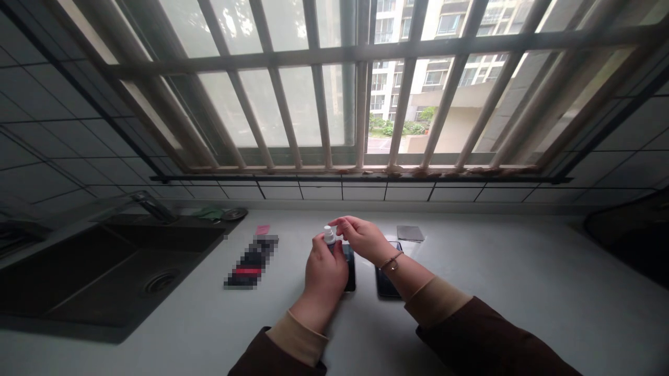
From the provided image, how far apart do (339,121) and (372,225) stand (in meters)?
0.497

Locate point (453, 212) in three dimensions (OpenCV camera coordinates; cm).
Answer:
(40.5, 11.1, 59.5)

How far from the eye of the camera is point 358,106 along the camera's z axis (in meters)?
0.426

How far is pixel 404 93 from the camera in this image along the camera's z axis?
39.4 cm

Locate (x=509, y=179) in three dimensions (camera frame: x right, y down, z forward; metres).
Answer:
(0.525, -0.039, 0.519)

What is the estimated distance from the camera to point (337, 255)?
33.9cm

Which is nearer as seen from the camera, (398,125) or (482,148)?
(398,125)

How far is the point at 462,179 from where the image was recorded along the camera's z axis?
53.4 cm

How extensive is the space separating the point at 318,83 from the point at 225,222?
0.650 meters

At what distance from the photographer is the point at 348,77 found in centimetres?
46.5

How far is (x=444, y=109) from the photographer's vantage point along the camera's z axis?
410 millimetres

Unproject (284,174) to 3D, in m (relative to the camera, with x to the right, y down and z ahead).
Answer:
(-0.188, -0.067, 0.574)

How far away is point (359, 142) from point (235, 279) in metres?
0.568

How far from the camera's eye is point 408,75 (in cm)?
37.2

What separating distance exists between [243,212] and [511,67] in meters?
0.912

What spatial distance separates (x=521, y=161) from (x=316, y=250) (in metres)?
0.725

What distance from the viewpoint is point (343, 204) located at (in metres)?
0.640

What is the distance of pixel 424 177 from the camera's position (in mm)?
531

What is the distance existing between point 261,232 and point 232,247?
95mm
